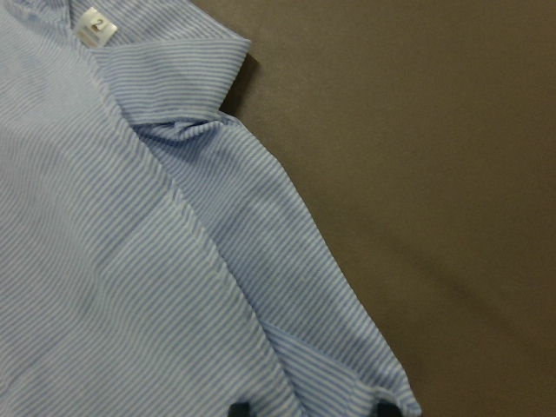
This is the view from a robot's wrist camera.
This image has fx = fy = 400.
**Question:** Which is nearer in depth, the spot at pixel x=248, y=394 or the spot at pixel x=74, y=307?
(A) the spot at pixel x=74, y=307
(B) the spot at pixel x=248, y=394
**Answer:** B

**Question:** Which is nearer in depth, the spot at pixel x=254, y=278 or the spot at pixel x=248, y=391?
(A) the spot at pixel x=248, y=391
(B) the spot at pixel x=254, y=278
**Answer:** A

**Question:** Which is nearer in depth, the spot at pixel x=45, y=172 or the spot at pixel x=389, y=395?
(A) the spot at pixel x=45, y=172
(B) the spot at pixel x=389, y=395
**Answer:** B

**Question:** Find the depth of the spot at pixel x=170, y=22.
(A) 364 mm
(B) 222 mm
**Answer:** B

